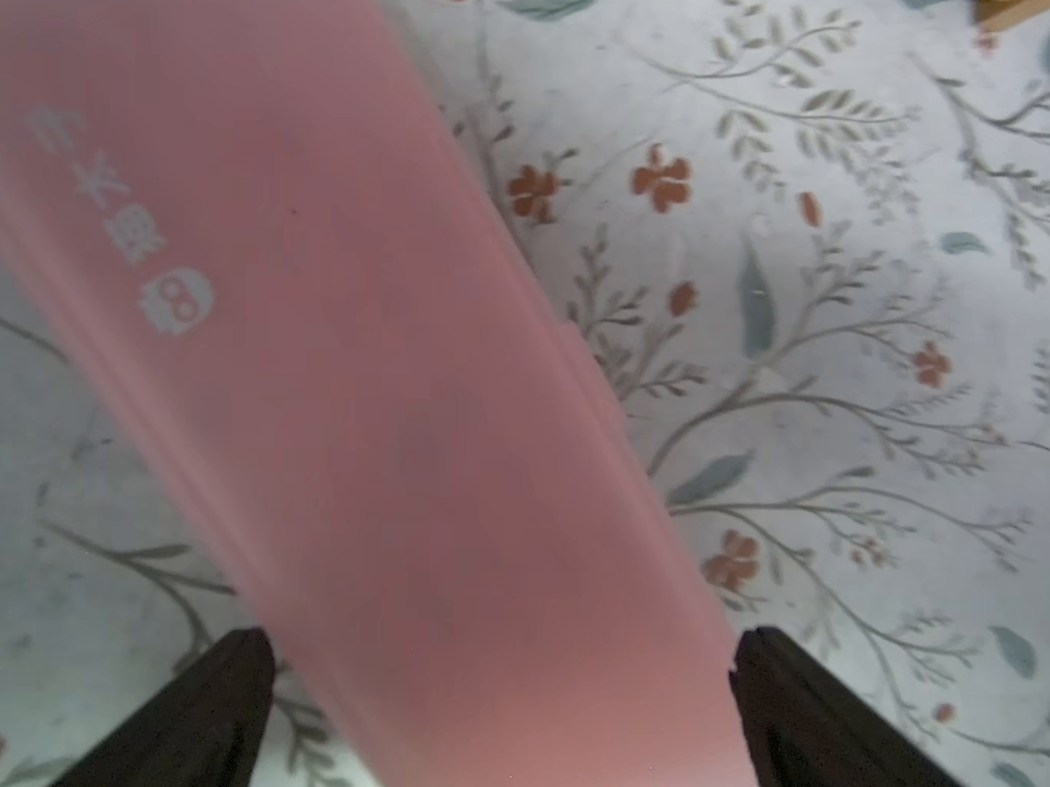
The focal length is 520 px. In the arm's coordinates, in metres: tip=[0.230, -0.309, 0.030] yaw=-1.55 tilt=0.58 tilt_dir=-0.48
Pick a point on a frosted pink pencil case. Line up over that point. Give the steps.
Frosted pink pencil case: pixel (181, 122)
Spot straight below the gripper: (499, 621)
Offset right in the picture: about -0.061 m
Offset up in the picture: about 0.092 m
Picture right, in the arm's axes = (cos(yaw), sin(yaw)) = (cos(-1.55), sin(-1.55)) = (0.021, -1.000)
Picture up, in the arm's axes = (-sin(yaw), cos(yaw)) = (1.000, 0.021)
Move = offset right * picture right + offset up * picture up = -0.061 * (0.021, -1.000) + 0.092 * (1.000, 0.021) = (0.091, 0.063) m
New position = tip + move = (0.230, -0.309) + (0.091, 0.063) = (0.321, -0.246) m
Length of the move = sqrt(0.091^2 + 0.063^2) = 0.111 m
Already lined up (within 0.02 m)? 0.111 >= 0.02, so no
